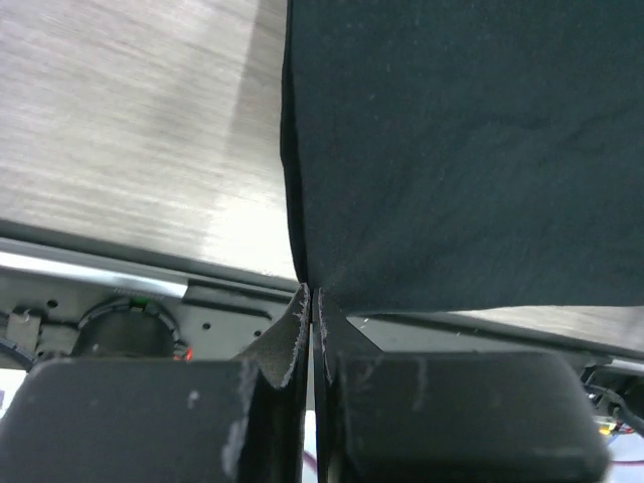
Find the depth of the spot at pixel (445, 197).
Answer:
around 30.5 centimeters
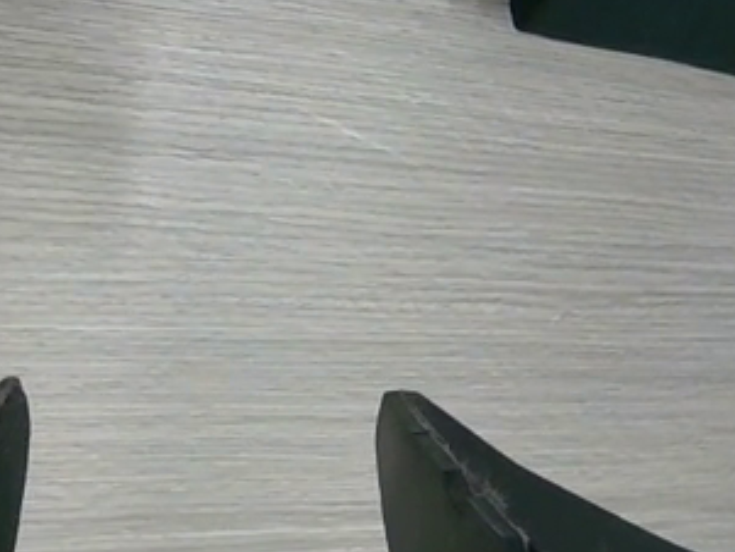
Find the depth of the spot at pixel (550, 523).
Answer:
around 9.3 centimeters
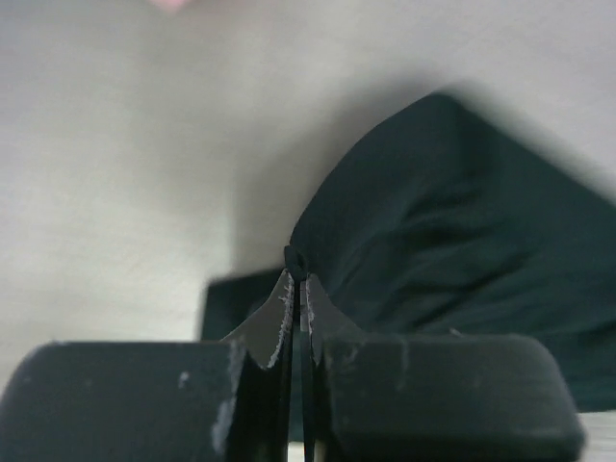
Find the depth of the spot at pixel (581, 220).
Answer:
around 32.3 centimeters
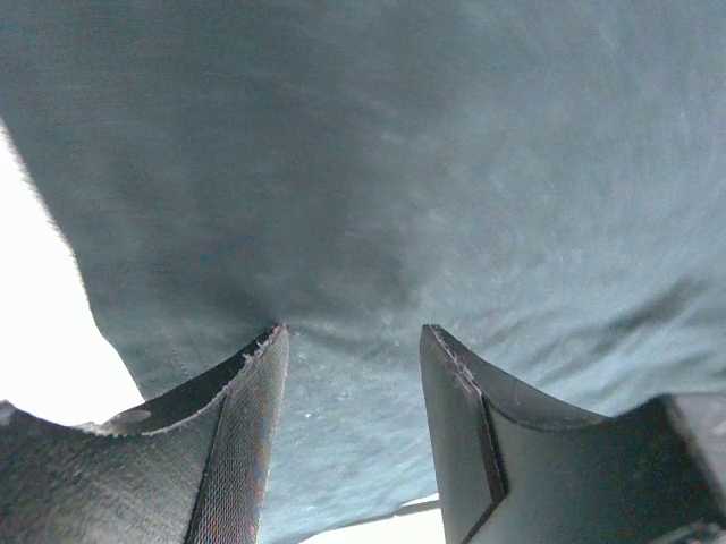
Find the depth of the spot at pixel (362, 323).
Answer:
around 15.5 centimeters
